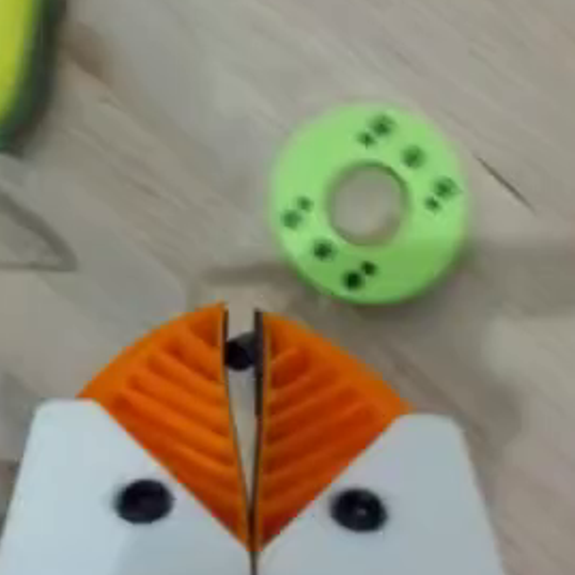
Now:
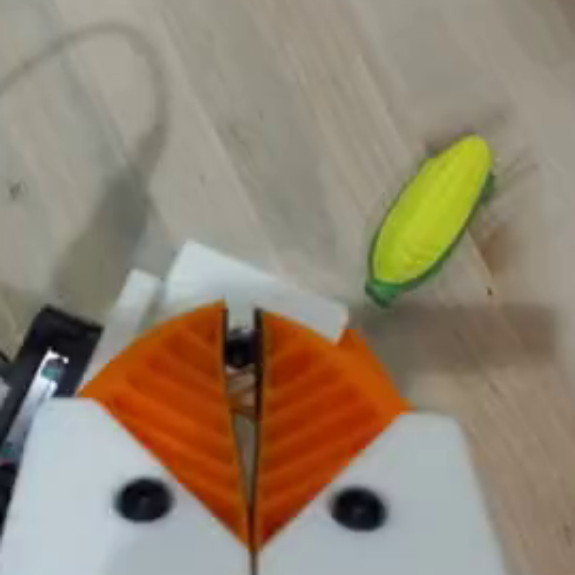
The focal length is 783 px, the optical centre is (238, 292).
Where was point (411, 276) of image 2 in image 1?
out of view
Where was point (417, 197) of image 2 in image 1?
out of view
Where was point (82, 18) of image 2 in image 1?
out of view
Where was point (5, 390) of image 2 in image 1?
out of view
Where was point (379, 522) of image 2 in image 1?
on the gripper
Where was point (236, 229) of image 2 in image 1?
out of view
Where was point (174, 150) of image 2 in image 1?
out of view
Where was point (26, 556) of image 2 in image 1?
on the gripper
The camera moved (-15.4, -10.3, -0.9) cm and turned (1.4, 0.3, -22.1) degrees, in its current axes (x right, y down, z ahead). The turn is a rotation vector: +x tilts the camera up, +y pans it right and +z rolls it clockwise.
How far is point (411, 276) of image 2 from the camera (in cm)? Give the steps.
Match in image 1: out of view, so can't triangulate
Estimated depth ≈ 36.8 cm
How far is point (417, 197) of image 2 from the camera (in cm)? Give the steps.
Match in image 1: out of view, so can't triangulate
Estimated depth ≈ 37.0 cm
